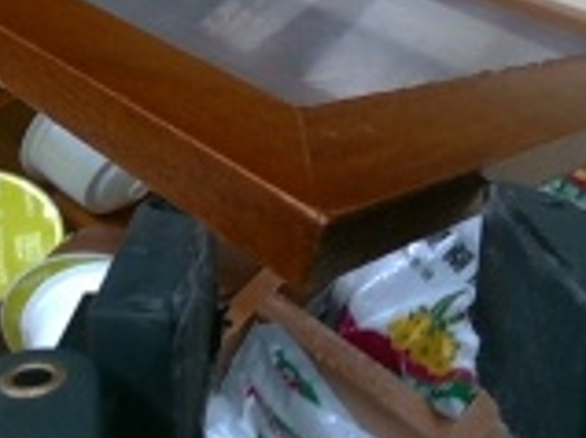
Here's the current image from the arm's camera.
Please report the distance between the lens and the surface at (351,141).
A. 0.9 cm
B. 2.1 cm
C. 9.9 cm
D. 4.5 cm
C.
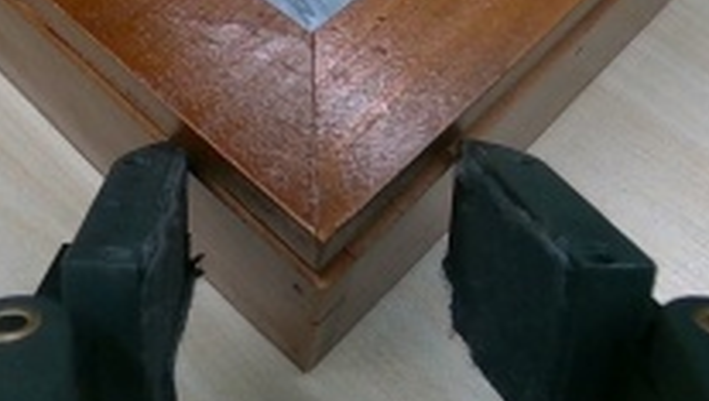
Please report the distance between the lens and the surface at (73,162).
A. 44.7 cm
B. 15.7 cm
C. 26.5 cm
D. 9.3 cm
B.
